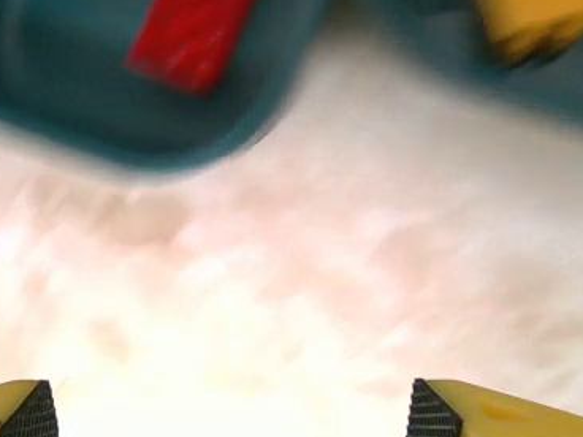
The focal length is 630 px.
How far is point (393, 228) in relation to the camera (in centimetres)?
24.7

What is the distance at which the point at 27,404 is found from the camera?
0.08m

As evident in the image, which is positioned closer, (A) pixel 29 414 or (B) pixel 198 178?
(A) pixel 29 414

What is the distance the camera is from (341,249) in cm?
25.0

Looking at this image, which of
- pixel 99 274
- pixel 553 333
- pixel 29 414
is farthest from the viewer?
pixel 99 274

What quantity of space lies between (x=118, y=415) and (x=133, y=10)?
0.17 metres

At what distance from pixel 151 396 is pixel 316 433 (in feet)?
0.23

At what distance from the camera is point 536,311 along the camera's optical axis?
240 mm

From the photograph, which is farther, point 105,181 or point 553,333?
point 105,181

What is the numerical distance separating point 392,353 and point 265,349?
4.9 centimetres

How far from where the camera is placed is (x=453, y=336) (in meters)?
0.24

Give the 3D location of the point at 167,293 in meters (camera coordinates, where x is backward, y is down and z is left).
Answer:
(-0.260, 0.031, 0.052)

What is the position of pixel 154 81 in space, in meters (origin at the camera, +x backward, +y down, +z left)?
(-0.258, -0.058, 0.058)

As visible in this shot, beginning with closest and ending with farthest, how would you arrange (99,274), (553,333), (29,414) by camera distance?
(29,414)
(553,333)
(99,274)

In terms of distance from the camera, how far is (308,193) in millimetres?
252

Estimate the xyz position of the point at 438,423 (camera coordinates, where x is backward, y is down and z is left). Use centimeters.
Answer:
(-8.6, 2.7, -1.9)

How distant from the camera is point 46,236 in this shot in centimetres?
26.8

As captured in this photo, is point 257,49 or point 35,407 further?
point 257,49

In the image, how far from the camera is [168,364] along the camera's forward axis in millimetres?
259

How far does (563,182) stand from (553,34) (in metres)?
0.06

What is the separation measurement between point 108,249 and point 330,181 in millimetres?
99

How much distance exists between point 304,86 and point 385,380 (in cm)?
12.0

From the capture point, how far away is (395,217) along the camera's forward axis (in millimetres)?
247
